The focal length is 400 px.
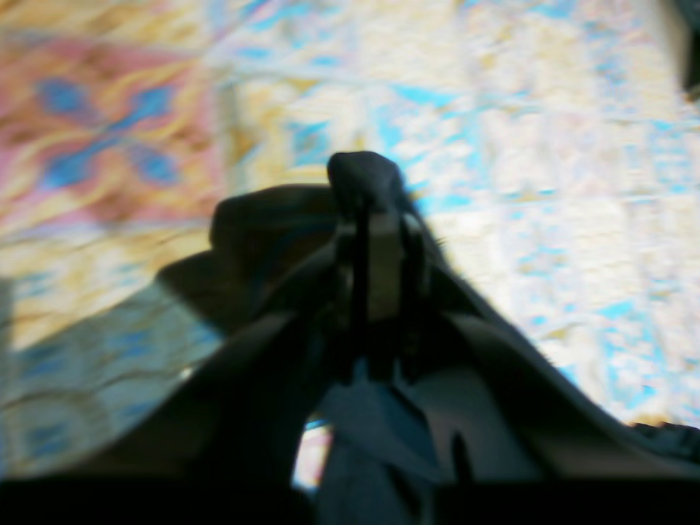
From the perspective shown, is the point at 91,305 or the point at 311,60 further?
the point at 311,60

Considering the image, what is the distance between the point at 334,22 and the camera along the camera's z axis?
238 millimetres

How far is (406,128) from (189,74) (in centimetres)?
12.6

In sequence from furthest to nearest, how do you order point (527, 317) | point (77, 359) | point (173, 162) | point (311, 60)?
point (527, 317) → point (311, 60) → point (173, 162) → point (77, 359)

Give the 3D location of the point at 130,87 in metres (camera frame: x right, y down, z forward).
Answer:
(-0.095, -0.076, 0.178)

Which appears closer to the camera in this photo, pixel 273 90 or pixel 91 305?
pixel 91 305

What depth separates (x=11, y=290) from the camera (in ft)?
0.49

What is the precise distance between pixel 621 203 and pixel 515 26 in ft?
0.62

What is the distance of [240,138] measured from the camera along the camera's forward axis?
0.648ft

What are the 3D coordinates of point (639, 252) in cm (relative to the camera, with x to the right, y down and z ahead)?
(27.4, -0.9, 35.3)

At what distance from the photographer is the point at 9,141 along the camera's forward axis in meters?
0.15

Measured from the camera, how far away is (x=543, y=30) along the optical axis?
35.0 cm

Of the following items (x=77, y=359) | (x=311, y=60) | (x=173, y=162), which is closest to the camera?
(x=77, y=359)

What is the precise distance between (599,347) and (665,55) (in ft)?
1.43

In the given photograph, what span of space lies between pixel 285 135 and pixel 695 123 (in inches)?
22.36

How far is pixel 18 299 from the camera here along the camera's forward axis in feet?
0.49

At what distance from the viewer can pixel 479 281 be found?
9.99 inches

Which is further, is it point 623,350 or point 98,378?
point 623,350

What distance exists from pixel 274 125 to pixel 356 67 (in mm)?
72

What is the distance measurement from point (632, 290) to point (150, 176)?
37.9cm

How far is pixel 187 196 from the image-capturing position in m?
0.18

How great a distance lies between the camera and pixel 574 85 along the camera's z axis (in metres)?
0.36

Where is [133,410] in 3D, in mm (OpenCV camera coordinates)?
(-83, 57, 158)
